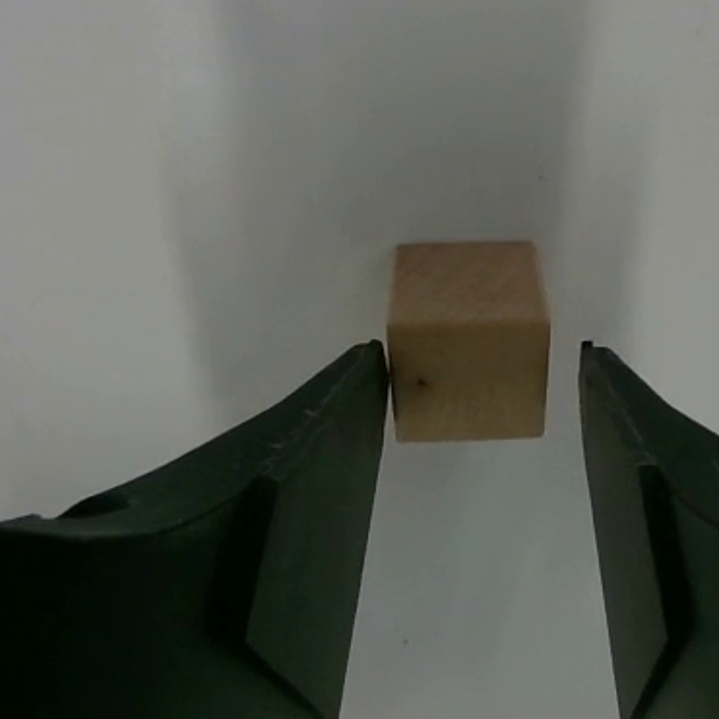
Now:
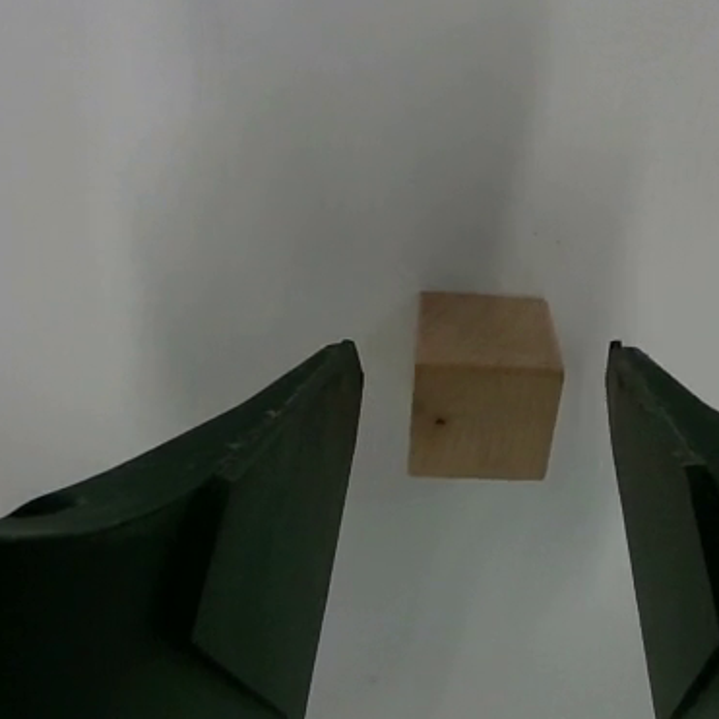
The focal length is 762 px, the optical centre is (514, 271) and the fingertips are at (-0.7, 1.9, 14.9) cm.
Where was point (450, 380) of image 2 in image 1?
[428, 340]
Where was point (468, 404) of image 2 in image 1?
[449, 363]
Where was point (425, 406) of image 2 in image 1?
[403, 368]
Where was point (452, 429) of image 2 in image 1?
[435, 390]
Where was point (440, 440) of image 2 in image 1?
[424, 403]
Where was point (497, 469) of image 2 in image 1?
[488, 430]
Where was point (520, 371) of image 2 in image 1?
[502, 324]
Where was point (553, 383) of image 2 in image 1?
[540, 336]
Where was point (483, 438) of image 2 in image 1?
[470, 398]
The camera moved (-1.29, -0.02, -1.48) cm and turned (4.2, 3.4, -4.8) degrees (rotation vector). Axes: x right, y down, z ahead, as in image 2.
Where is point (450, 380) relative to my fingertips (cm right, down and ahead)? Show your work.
Match in image 1: (428, 340)
Lens distortion: small
Without the rotation = (428, 340) rotated by (-4.2, -3.4, 4.8) degrees = (373, 388)
Shift in x = 373 - 450 = -77 px
Pixels from centre = 373 - 514 = -141 px
Depth = (focal length * move right - pixels from centre * move ahead) / shift = (762 * (-1.29) - (-141) * (-1.48)) / (-77) = (-982.98 - 208.68) / (-77) = -1191.66 / (-77) = 15.5 cm
Right of the camera = (x - centre x) * depth / focal length = (450 - 514) * 15.5 / 762 = -1.3 cm
Down from the camera = (y - centre y) * depth / focal length = (380 - 271) * 15.5 / 762 = 2.2 cm
From the fingertips = (right, down, depth) - fingertips = (-1.3, 2.2, 15.5) - (-0.7, 1.9, 14.9) = (-0.6, 0.3, 0.6) cm
Would the fingertips close on that exact spot? yes
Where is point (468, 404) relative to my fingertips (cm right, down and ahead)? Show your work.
Match in image 1: (449, 363)
Lens distortion: small
Without the rotation = (449, 363) rotated by (-4.2, -3.4, 4.8) degrees = (392, 413)
Shift in x = 392 - 468 = -76 px
Pixels from centre = 392 - 514 = -122 px
Depth = (focal length * move right - pixels from centre * move ahead) / shift = (762 * (-1.29) - (-122) * (-1.48)) / (-76) = (-982.98 - 180.56) / (-76) = -1163.54 / (-76) = 15.3 cm
Right of the camera = (x - centre x) * depth / focal length = (468 - 514) * 15.3 / 762 = -0.9 cm
Down from the camera = (y - centre y) * depth / focal length = (404 - 271) * 15.3 / 762 = 2.7 cm
From the fingertips = (right, down, depth) - fingertips = (-0.9, 2.7, 15.3) - (-0.7, 1.9, 14.9) = (-0.2, 0.8, 0.4) cm
Would the fingertips close on that exact spot? yes
